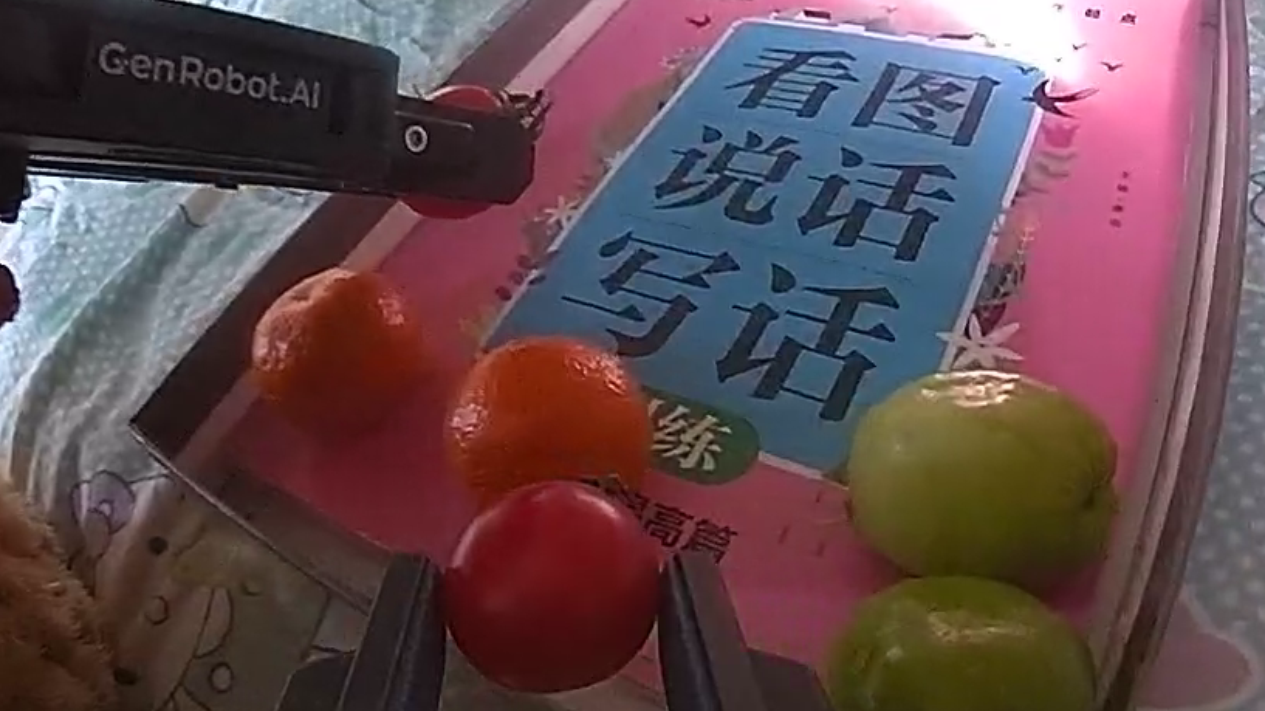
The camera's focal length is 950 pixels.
In reality, the red tomato at (553, 583) is 26 mm wide.
Between the red tomato at (553, 583) and the green fruit at (974, 471), the one that lies farther from the camera is the green fruit.
